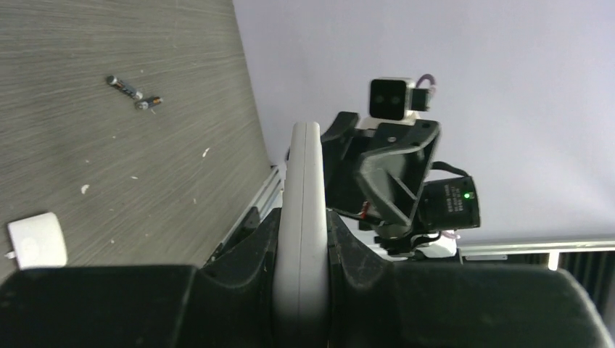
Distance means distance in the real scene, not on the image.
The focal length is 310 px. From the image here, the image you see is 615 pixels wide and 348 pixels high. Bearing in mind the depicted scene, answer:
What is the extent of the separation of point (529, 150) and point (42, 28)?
0.902 metres

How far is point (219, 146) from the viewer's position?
0.573 meters

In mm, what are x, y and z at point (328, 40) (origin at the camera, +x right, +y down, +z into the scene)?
(48, -309, 717)

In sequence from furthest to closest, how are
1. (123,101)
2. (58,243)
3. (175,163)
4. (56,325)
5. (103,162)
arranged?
(175,163)
(123,101)
(103,162)
(58,243)
(56,325)

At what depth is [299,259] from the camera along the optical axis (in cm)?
8.9

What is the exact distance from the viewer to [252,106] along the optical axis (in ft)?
2.443

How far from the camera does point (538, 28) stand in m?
0.645

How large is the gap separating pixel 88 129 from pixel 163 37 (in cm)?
20.1

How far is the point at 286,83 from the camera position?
0.767 meters

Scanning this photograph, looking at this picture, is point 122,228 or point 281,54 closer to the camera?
point 122,228

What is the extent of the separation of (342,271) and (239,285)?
1.06 inches

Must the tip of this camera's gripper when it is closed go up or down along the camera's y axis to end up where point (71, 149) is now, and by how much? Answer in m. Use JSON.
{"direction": "up", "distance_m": 0.042}

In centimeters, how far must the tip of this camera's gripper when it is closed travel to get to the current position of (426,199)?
22.4

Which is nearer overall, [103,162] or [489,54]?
[103,162]

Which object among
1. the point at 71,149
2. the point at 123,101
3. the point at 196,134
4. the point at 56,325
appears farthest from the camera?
the point at 196,134

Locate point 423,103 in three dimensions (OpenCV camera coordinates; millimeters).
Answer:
(119, -73, 321)

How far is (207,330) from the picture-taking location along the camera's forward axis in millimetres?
44

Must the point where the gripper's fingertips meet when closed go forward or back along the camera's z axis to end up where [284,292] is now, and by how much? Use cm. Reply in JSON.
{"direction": "back", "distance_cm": 6.8}

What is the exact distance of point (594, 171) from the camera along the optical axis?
2.419 ft

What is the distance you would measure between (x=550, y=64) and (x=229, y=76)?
68.4 cm

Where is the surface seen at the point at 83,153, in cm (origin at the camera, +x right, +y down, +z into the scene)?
(-22.0, -2.1, 30.5)

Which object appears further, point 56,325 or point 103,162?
point 103,162

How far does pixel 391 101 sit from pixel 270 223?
0.822ft

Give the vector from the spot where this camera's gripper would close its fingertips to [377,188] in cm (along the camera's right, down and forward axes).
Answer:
(5.2, -0.8, 7.1)

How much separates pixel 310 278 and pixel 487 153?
813mm

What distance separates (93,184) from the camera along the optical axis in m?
0.312

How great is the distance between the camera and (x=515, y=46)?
2.177ft
